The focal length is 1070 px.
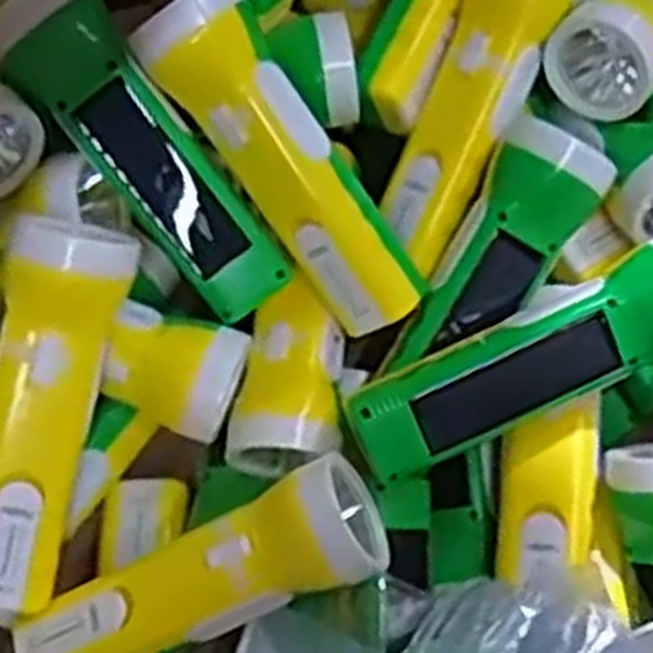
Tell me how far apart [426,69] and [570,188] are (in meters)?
0.099

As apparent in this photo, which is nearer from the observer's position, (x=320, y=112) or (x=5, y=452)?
(x=5, y=452)

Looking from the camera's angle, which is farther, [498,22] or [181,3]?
[498,22]

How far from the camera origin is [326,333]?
49.8 centimetres

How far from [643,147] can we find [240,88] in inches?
7.60

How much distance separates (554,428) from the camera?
0.479 metres

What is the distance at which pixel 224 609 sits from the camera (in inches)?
17.47

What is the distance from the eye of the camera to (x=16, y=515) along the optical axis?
45.1cm

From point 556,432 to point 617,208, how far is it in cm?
11.3

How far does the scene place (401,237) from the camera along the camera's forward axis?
507 millimetres

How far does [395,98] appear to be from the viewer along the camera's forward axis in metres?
0.504

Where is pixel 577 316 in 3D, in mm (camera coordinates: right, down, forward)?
(108, -4, 459)

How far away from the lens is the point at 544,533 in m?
0.463

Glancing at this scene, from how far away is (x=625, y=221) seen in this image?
50.9 cm

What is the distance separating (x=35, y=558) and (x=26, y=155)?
174 mm

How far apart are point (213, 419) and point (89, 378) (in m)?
0.060

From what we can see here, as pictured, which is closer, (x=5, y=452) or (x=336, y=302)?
(x=5, y=452)

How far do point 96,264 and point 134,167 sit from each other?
0.194 ft

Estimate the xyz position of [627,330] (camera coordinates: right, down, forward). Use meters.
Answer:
(0.129, 0.002, 0.457)

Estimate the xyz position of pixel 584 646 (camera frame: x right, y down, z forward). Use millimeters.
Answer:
(104, 129, 429)

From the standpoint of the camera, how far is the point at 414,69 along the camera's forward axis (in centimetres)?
50.5
